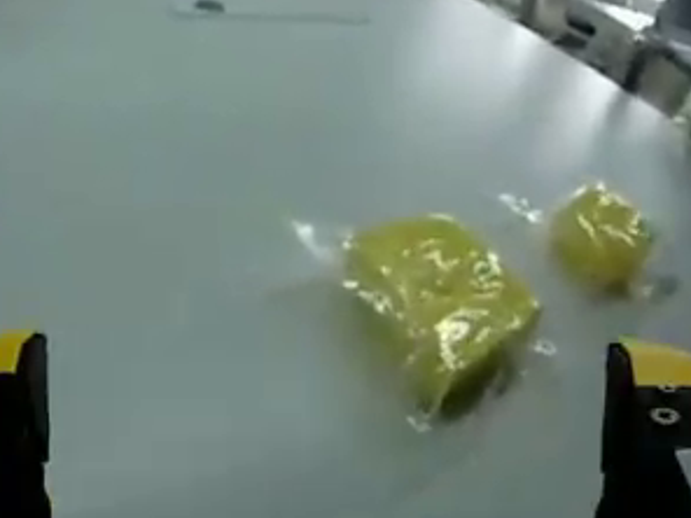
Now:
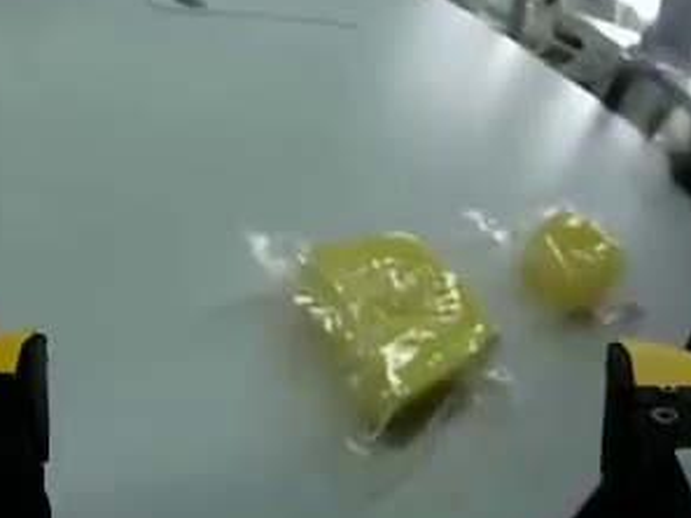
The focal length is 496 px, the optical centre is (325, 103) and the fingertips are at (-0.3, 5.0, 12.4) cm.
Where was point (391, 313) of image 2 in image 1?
[437, 293]
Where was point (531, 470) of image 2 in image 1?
[581, 440]
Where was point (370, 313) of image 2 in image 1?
[417, 294]
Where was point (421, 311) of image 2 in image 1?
[466, 290]
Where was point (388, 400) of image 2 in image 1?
[443, 375]
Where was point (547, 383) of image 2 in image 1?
[590, 356]
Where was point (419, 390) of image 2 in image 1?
[473, 364]
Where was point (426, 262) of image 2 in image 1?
[467, 242]
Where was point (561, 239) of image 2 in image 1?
[592, 216]
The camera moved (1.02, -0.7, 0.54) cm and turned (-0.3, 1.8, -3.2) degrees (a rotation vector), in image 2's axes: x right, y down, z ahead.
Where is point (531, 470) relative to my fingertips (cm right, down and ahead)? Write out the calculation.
Match in image 1: (581, 440)
Lens distortion: too large to triangulate
Depth by eye ≈ 18.3 cm
Right of the camera ≈ 10.4 cm
Down from the camera ≈ 18.6 cm
From the fingertips = (right, down, depth) − fingertips = (10.4, 18.6, 18.3) − (-0.3, 5.0, 12.4) = (10.7, 13.6, 5.9) cm
Between the fingers? no
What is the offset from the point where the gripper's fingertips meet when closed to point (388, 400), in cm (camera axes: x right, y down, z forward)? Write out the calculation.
Match in image 1: (443, 375)
Lens distortion: too large to triangulate
Depth by eye ≈ 18.0 cm
Right of the camera ≈ 2.6 cm
Down from the camera ≈ 12.5 cm
From the fingertips = (right, down, depth) − fingertips = (2.6, 12.5, 18.0) − (-0.3, 5.0, 12.4) = (2.9, 7.5, 5.6) cm
Between the fingers? no
